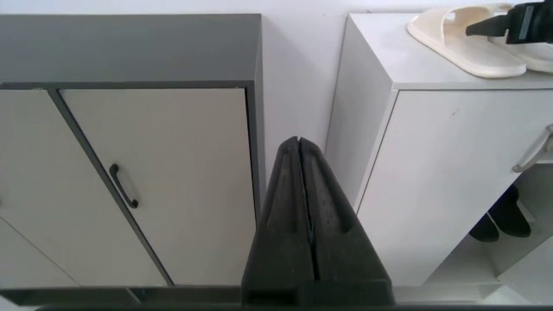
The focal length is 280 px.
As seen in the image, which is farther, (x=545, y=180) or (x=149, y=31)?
(x=545, y=180)

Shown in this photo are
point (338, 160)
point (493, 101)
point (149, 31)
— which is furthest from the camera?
point (338, 160)

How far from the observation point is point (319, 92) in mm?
717

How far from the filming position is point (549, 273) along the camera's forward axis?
0.713 metres

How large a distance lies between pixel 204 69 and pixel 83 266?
0.649m

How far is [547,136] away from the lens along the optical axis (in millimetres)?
433

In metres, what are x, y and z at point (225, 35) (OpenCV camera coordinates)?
(-0.087, -0.215, 0.488)

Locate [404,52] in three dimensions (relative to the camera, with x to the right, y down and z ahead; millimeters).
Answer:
(207, -171, 446)

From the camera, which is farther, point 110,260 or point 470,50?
point 110,260

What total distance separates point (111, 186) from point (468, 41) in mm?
670

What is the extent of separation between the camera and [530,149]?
46.0cm

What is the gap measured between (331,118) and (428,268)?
1.549 ft

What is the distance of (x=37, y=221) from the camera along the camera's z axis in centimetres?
58.1

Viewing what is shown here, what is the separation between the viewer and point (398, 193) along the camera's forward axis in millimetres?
533

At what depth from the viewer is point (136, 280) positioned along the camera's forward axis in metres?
0.778

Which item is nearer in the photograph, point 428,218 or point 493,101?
point 493,101

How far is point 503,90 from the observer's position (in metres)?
0.389

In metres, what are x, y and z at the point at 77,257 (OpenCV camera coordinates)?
(-0.488, 0.244, 0.687)

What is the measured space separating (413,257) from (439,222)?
14.9 centimetres

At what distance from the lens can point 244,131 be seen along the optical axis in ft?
1.420

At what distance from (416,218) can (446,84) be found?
315 mm

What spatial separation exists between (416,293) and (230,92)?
91.4cm

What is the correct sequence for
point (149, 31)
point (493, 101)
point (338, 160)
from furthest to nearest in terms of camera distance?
point (338, 160), point (149, 31), point (493, 101)
